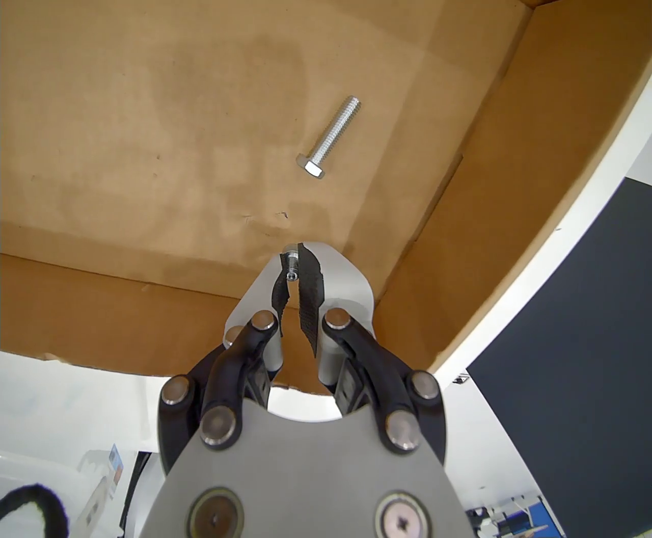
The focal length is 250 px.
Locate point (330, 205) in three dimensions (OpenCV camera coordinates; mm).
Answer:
(8, -31, 142)

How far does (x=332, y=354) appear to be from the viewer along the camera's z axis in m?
0.086

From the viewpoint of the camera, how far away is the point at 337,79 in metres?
0.110

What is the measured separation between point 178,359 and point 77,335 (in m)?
0.050

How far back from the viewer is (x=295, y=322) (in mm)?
164

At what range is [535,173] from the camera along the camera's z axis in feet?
0.298

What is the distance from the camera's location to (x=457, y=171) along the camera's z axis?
0.132m

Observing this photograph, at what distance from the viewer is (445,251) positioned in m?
0.130

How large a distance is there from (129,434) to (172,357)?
0.826ft

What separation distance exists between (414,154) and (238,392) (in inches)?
5.32

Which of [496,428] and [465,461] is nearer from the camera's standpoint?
[496,428]

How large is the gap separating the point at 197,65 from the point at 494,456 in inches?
153.79

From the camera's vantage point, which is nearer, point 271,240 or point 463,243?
point 463,243

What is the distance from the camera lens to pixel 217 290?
16.5cm

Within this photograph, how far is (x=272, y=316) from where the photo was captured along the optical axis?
0.090 metres

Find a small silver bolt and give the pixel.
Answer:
[292, 267]

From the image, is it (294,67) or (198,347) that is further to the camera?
(198,347)

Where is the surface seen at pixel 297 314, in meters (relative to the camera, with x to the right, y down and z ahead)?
(-0.012, 0.038, 0.169)
